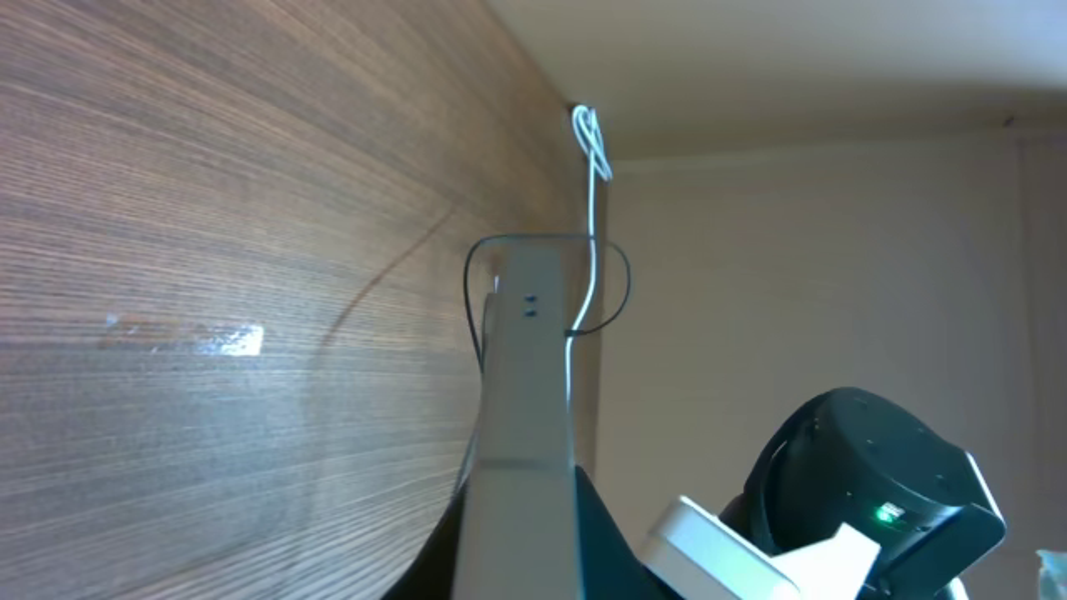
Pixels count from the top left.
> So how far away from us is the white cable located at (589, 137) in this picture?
about 872 millimetres
